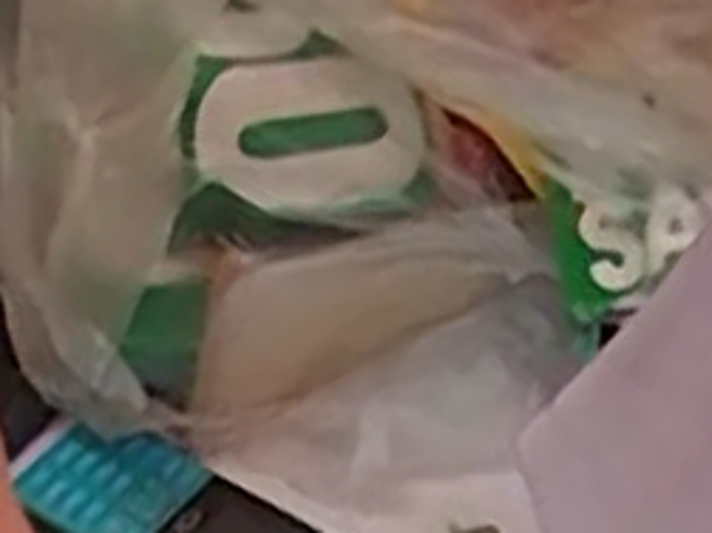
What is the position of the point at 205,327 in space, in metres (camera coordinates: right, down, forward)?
(-0.052, 0.021, 0.610)

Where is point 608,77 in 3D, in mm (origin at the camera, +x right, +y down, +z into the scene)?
(82, -62, 566)

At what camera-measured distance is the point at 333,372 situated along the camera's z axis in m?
0.664

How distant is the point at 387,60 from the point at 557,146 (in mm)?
64

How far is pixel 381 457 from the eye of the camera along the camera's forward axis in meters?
0.644

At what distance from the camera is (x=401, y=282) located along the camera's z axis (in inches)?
24.76

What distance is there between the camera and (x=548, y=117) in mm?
558

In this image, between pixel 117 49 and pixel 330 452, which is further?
pixel 330 452

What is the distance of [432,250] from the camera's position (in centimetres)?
62.1

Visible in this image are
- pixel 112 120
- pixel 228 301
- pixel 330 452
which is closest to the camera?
pixel 112 120

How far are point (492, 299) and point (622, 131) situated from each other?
0.425ft

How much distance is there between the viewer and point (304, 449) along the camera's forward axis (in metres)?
0.669

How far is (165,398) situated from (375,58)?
15.4 centimetres

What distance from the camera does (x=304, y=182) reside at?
60.0cm

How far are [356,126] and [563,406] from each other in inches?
6.86

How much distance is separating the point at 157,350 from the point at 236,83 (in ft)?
0.331

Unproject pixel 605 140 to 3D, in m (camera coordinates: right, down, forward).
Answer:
(0.080, -0.041, 0.558)

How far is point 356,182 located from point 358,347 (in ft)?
0.238

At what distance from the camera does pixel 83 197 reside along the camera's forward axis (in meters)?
0.547

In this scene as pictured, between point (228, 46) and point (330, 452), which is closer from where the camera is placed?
point (228, 46)

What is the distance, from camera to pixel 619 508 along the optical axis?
0.490 meters

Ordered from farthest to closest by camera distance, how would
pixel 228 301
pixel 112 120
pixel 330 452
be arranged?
pixel 330 452
pixel 228 301
pixel 112 120
